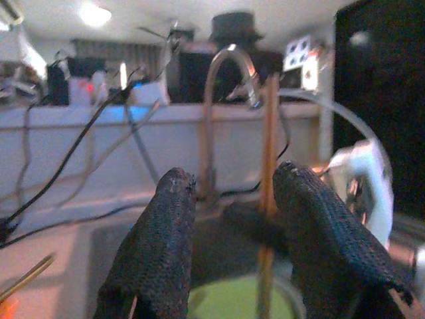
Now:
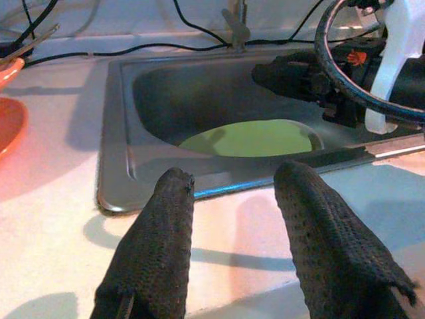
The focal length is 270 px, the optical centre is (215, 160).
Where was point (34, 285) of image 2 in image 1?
out of view
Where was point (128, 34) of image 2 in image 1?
[112, 198]
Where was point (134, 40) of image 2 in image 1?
[116, 202]
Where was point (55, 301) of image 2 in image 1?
out of view
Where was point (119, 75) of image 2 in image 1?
[101, 248]
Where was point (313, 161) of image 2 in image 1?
out of view
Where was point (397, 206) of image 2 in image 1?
out of view
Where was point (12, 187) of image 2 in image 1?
out of view
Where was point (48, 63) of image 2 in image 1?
[32, 235]
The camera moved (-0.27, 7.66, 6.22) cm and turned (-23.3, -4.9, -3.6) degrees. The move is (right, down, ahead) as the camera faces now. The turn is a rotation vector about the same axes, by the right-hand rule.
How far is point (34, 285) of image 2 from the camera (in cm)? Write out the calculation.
In image 1: out of view, so can't triangulate
Estimated depth: about 12.8 cm
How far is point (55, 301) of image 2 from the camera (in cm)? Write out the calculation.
In image 1: out of view, so can't triangulate
Estimated depth: about 12.2 cm
